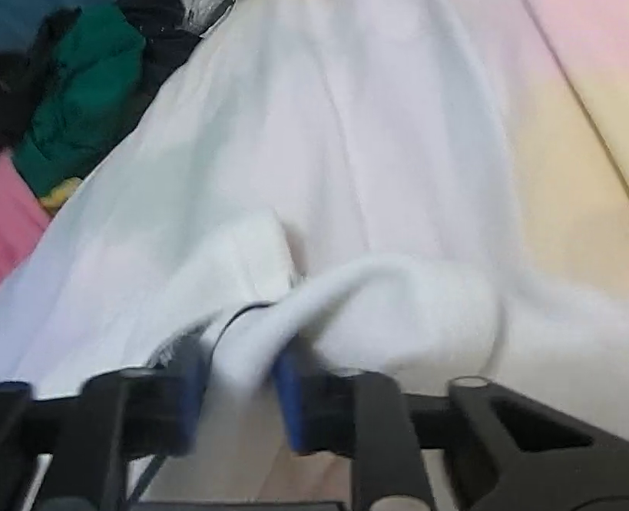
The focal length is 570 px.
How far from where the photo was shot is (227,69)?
0.387 m

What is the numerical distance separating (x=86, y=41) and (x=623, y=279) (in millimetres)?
916

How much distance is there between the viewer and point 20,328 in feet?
1.123

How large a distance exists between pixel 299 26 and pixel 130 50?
592mm

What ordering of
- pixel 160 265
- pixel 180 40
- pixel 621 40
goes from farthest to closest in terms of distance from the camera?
pixel 180 40
pixel 160 265
pixel 621 40

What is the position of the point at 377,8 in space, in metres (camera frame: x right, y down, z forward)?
(0.043, -0.153, 0.335)

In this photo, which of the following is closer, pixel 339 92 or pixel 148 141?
pixel 339 92

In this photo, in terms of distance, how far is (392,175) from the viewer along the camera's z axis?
263mm

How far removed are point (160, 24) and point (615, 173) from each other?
874mm

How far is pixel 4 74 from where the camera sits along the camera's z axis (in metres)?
0.932

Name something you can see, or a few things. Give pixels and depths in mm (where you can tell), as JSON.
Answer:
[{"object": "white garment", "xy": [395, 304]}, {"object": "sheet", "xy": [610, 4], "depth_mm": 236}]

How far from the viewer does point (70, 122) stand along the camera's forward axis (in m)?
0.870

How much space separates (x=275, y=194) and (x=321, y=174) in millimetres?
27

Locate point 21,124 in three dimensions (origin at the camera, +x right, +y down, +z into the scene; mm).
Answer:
(-541, -241, 945)

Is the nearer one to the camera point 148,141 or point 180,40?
point 148,141

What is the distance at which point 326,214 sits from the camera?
26.9cm

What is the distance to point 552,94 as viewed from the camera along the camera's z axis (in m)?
0.231

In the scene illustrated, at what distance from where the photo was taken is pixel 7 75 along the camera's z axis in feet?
3.060
